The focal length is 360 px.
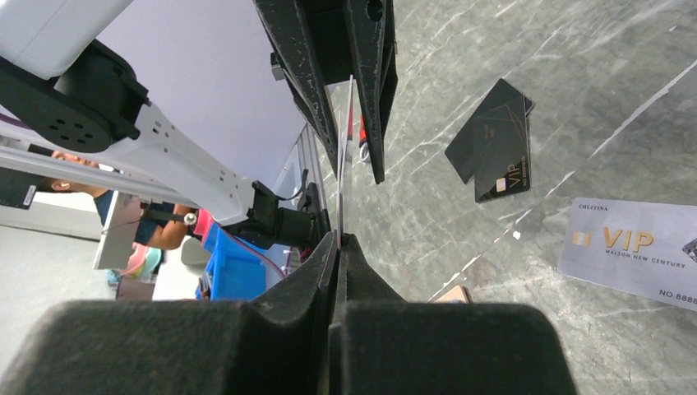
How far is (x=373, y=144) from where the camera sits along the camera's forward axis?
0.580 feet

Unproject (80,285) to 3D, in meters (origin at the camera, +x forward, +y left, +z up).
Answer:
(2.739, 2.128, -0.699)

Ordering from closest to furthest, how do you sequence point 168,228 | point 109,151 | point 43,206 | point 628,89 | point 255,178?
point 628,89, point 109,151, point 255,178, point 168,228, point 43,206

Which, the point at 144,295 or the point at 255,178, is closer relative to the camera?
the point at 255,178

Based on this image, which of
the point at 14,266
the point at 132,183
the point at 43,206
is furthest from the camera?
the point at 43,206

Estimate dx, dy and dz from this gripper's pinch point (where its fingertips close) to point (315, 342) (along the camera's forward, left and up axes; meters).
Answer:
(-0.094, 0.000, -0.004)

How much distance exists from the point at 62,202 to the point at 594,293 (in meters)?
3.592

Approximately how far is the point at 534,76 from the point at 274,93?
0.560m

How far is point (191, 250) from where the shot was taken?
2796 millimetres

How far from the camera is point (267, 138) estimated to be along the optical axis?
2.697 feet

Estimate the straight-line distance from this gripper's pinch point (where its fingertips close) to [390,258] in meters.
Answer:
0.275

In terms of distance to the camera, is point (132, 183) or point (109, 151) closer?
point (109, 151)

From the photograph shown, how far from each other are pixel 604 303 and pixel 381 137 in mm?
171

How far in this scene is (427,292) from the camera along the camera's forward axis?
1.143 feet

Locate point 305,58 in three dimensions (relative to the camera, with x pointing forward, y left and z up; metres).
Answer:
(0.169, 0.024, 0.065)

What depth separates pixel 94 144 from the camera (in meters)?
0.350

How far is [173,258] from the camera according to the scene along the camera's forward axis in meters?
2.911

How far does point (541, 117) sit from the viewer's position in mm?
286

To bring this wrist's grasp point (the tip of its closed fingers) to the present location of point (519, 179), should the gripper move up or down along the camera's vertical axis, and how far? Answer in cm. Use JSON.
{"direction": "up", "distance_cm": 3.2}

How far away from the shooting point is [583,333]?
8.65 inches

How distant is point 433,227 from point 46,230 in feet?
11.640

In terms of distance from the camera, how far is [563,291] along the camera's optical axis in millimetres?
236

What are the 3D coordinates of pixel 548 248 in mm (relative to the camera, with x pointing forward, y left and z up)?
(253, -138, -37)

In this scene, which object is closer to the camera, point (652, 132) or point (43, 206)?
point (652, 132)

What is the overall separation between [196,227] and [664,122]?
1.590 meters

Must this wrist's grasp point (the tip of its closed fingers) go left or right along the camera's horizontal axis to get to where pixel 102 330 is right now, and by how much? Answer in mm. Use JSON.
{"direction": "left", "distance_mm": 17}

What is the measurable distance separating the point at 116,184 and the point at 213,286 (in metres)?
0.314
